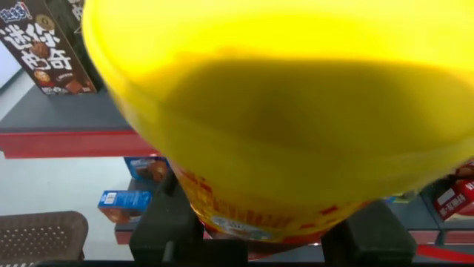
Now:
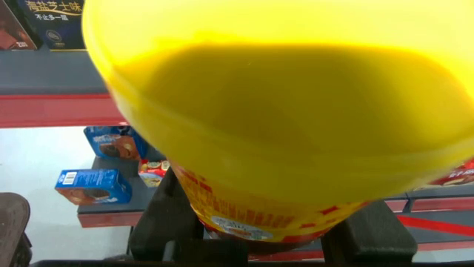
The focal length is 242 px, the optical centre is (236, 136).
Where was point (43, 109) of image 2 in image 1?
[100, 142]
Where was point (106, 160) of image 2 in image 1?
[141, 182]
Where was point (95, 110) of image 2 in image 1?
[141, 143]
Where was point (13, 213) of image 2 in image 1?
[76, 229]
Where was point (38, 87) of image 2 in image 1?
[98, 125]
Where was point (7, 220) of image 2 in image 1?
[71, 234]
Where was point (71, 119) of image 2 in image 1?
[121, 150]
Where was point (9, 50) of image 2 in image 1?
[76, 94]
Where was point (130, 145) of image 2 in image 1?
[162, 169]
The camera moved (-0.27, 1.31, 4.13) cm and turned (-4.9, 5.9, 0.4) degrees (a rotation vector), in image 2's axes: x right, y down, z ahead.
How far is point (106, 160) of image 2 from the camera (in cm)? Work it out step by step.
In image 1: (141, 182)
Lens distortion: small
Corrected for the turn = (141, 182) rotated by (4.9, -5.9, -0.4) degrees = (113, 163)
Shift in x = 113 - 106 = 7 px, too small to triangulate
Depth ≈ 66.6 cm
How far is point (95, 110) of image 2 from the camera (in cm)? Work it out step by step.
In image 1: (141, 143)
Lens distortion: small
Corrected for the turn = (141, 143) rotated by (4.9, -5.9, -0.4) degrees = (111, 123)
Shift in x = 111 - 95 = 16 px
Pixels from centre = 111 - 236 = -125 px
Depth = (focal length · move right - pixels from centre · move ahead) / shift = (242 · (-0.27) - (-125) · 4.13) / 16 = (-65.34 - (-516.25)) / 16 = 450.91 / 16 = 28.2 cm
